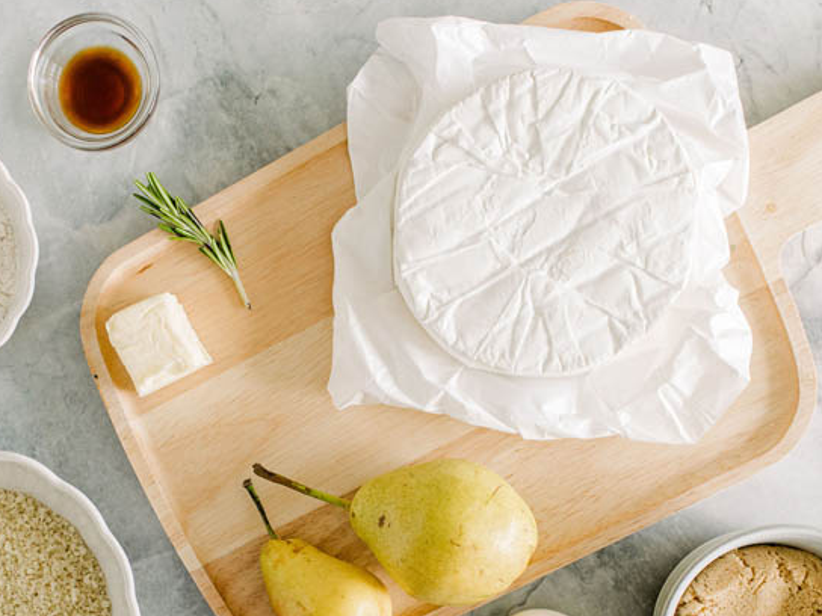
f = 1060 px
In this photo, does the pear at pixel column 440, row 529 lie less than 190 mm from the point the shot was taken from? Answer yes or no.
no

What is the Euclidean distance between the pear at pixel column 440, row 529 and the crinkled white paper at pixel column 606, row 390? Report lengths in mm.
95 mm

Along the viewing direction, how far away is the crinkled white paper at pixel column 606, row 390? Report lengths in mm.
446 mm

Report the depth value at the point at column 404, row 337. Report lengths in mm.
448 mm

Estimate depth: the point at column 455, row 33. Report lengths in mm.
447 mm

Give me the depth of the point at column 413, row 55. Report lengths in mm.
450 mm

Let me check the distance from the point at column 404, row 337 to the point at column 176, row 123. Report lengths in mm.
151 mm

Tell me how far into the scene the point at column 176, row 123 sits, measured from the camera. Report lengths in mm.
488 mm

